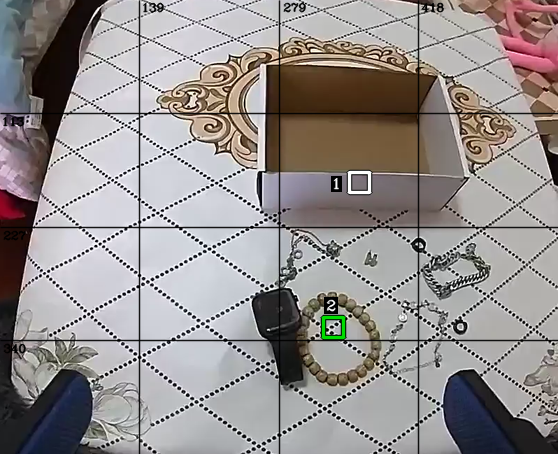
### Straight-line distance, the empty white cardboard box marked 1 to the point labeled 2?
~0.12 m

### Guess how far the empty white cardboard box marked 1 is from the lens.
~0.35 m

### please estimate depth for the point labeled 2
~0.36 m

